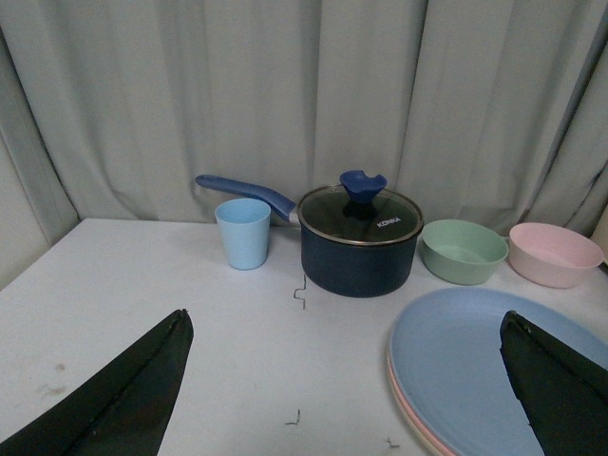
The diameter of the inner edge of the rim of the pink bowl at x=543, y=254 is 11.4 centimeters.
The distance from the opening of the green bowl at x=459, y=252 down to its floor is 4.0 centimeters.
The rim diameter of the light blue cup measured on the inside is 6.7 centimeters.
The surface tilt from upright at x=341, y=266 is 5 degrees.
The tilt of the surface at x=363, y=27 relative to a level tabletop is 84 degrees.
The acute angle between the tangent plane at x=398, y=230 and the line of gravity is 75 degrees.
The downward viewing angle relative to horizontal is 30 degrees.
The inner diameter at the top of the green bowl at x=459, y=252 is 10.9 centimeters.
